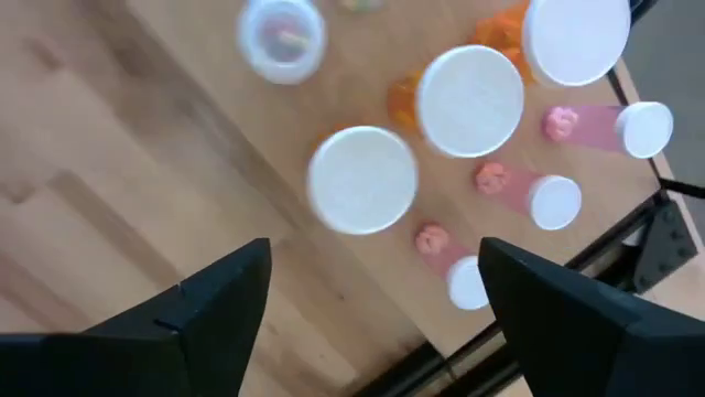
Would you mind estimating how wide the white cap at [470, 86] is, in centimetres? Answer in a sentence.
The white cap at [470, 86] has a width of 4.5 cm.
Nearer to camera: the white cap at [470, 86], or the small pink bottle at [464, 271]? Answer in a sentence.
Between the white cap at [470, 86] and the small pink bottle at [464, 271], the one that comes first in depth is the white cap.
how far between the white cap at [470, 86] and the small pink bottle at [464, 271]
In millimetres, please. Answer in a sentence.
Between the white cap at [470, 86] and the small pink bottle at [464, 271], the distance is 91 mm.
